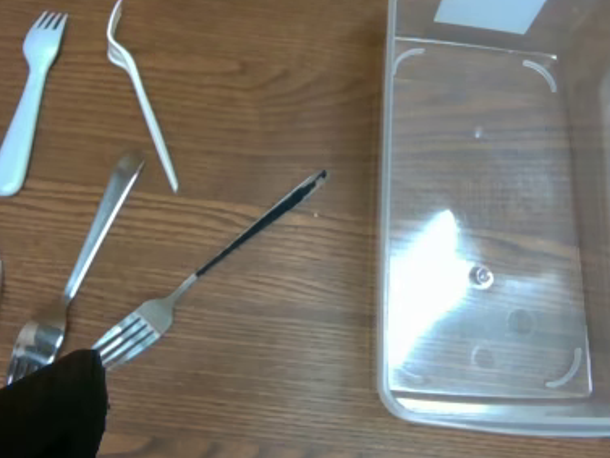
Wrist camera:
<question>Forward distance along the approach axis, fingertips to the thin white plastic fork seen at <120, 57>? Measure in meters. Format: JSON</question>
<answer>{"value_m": 0.348}</answer>
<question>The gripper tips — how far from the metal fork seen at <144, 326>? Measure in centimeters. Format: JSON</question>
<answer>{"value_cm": 29.9}</answer>
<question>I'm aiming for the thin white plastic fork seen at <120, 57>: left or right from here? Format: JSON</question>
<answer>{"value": "left"}</answer>
